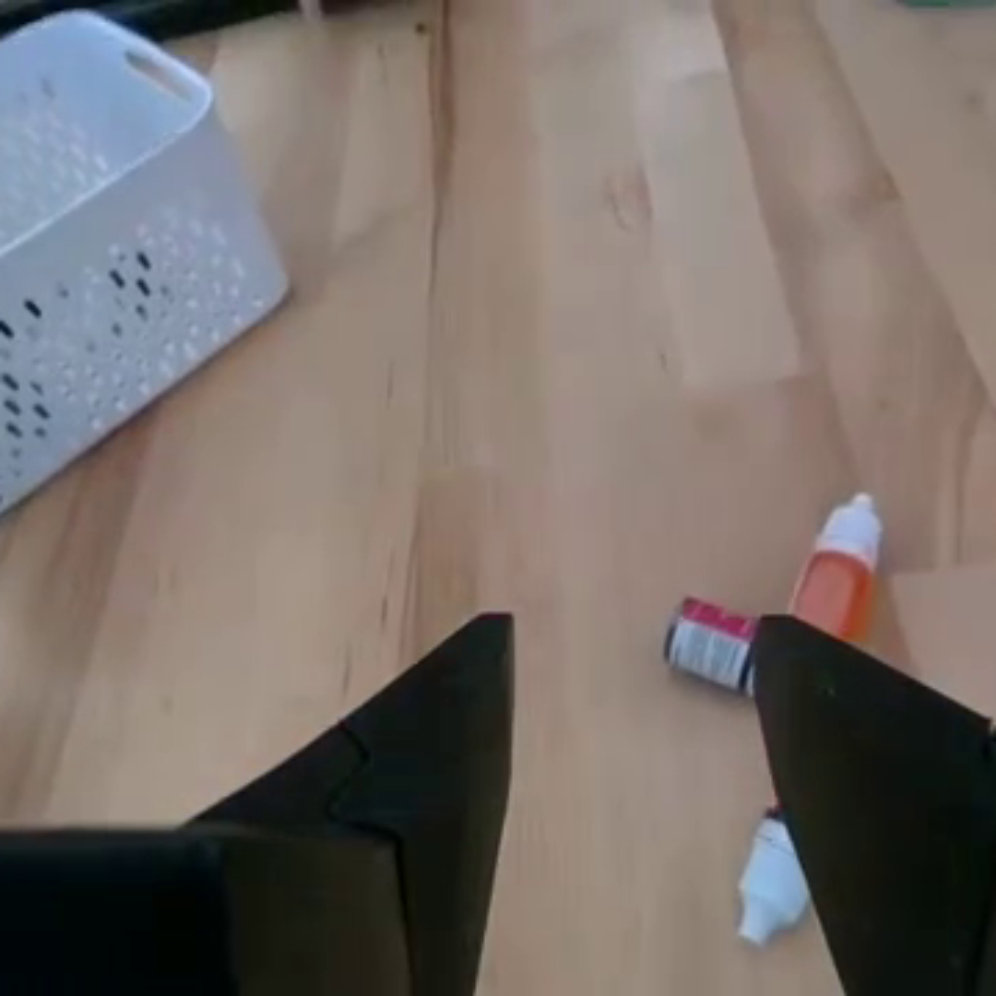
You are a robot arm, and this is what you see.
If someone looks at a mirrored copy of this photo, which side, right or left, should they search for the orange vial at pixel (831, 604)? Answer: left
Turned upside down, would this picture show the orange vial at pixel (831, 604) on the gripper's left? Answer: yes
